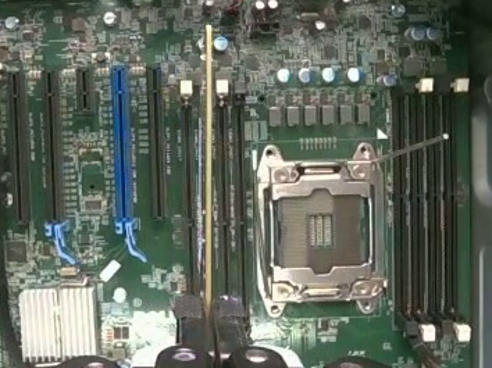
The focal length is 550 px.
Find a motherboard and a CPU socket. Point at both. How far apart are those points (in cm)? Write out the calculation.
Motherboard: at (337, 239), depth ~ 32.5 cm
CPU socket: at (321, 208), depth ~ 32.4 cm
Offset across the image ~ 2.1 cm
Depth offset = 32.5 - 32.4 = 0.1 cm
Straight-line distance = sqrt(offset across the image**2 + depth offset**2) = sqrt(2.1**2 + 0.1**2) = 2.1 cm
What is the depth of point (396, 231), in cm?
32.4
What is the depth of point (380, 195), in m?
0.325
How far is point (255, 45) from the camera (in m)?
0.324
